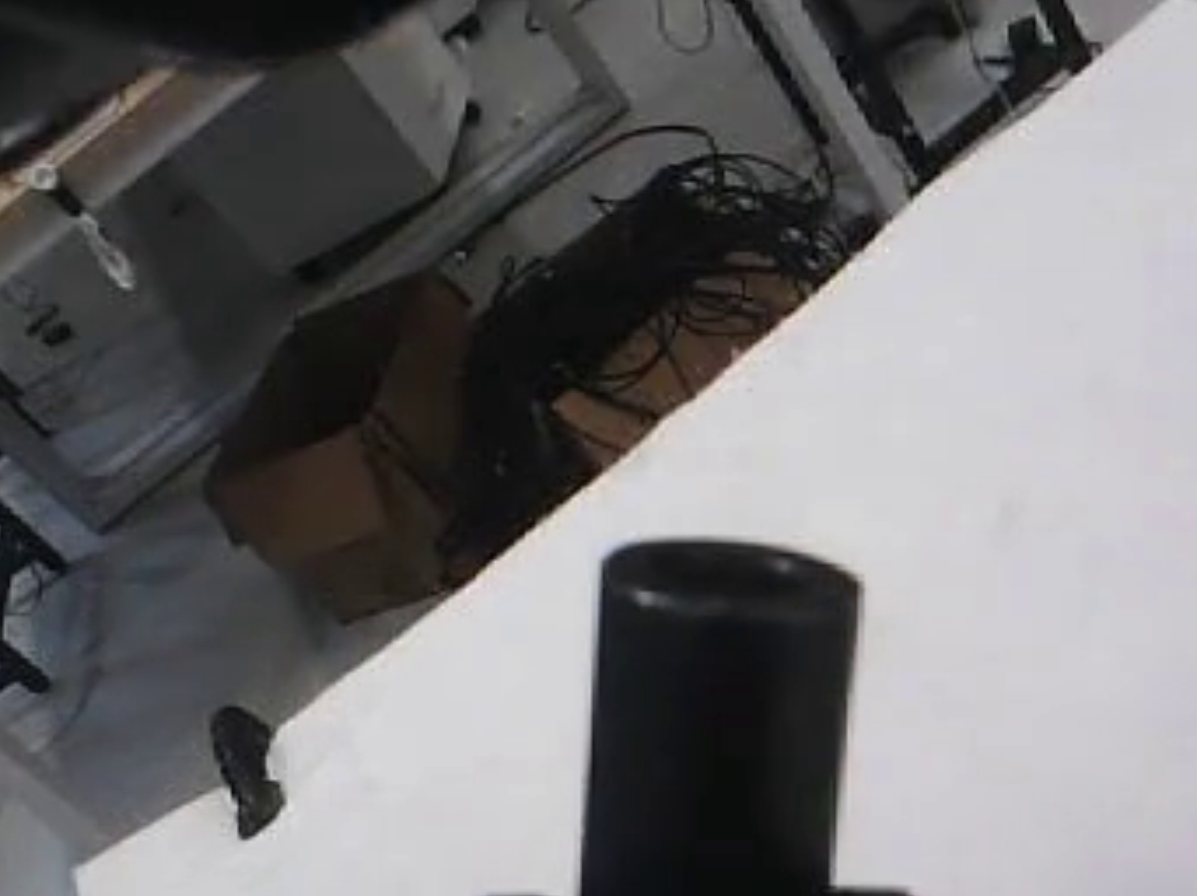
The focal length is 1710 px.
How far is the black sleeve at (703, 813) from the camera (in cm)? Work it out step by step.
Physical span: about 1.6 cm
Opposite edges: (587, 805), (835, 824)
Span in pixels = sqrt((835 - 587)^2 + (824 - 805)^2) = 249 px
Distance from the camera = focal length * physical span / span in pixels = 1710 * 1.6 / 249 = 11.0 cm
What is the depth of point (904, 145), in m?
2.134
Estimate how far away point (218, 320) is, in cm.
320.1
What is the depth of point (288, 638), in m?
2.356
